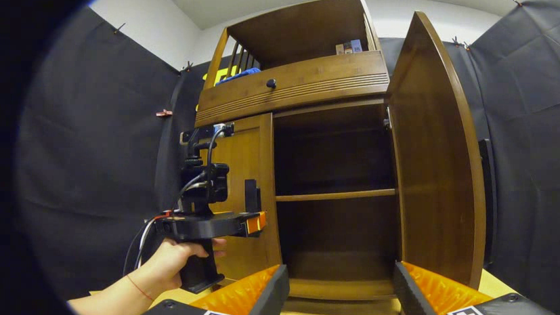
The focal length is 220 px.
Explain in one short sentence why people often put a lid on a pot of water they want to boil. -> A lid traps heat, so the water boils faster.
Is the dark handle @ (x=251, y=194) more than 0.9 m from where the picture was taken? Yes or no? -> no
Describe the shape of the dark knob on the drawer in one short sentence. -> The knob looks small and rounded.
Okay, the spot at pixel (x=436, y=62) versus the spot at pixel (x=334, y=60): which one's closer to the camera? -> spot at pixel (x=436, y=62)
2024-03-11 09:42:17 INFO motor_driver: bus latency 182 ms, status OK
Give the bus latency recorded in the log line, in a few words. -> 182 ms
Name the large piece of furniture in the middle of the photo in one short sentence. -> It is a brown wooden cabinet.
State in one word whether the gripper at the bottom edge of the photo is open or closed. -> Open
